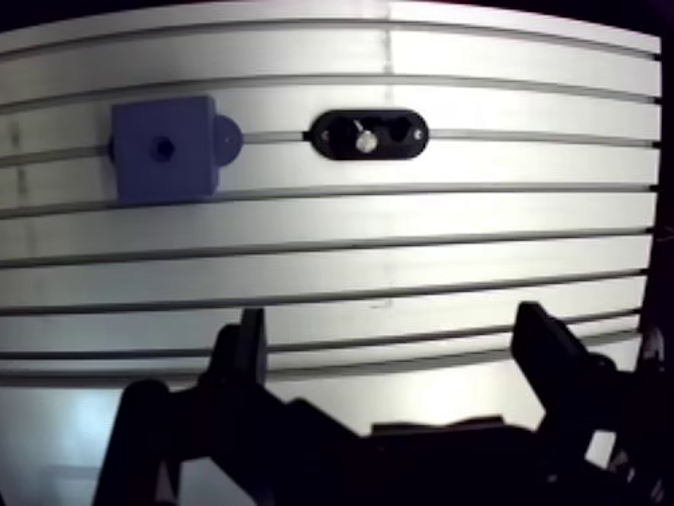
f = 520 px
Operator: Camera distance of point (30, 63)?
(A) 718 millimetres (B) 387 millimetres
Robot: B
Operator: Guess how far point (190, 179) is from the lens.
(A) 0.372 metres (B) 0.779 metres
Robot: A
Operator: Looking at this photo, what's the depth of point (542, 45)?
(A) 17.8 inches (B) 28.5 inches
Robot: A
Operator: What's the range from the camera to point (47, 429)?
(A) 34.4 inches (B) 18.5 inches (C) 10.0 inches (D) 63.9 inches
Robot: B
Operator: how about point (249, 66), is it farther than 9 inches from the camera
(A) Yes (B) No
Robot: A
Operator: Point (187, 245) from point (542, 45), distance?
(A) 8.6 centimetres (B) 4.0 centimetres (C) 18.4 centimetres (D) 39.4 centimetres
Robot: D
